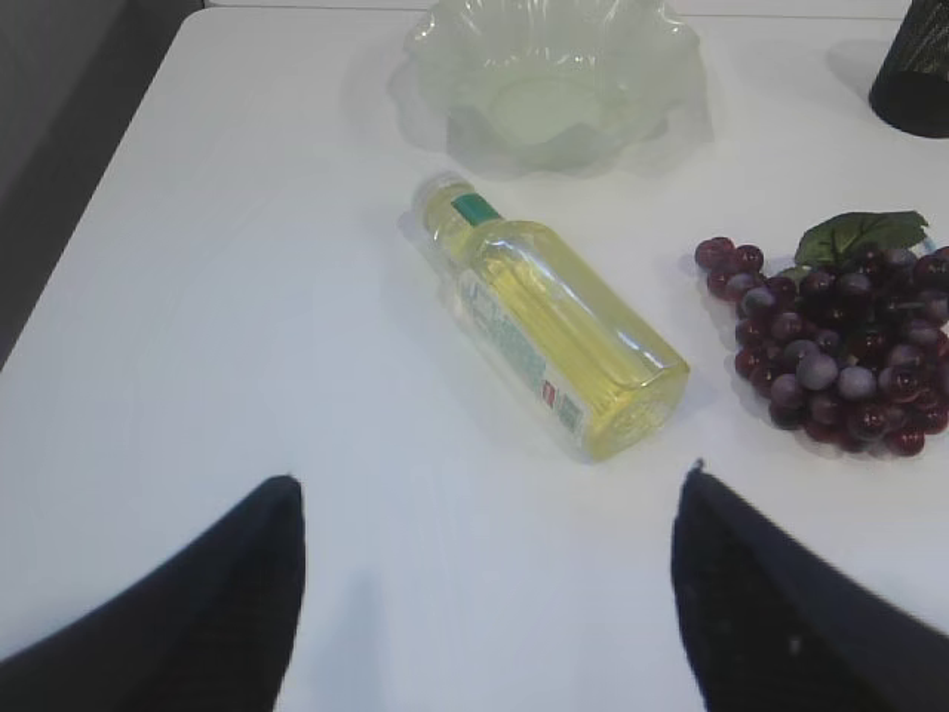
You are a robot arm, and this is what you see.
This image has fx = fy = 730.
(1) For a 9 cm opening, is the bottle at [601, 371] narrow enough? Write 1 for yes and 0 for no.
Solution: 1
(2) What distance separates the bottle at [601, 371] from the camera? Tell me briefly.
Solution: The camera is separated from the bottle at [601, 371] by 35.8 cm.
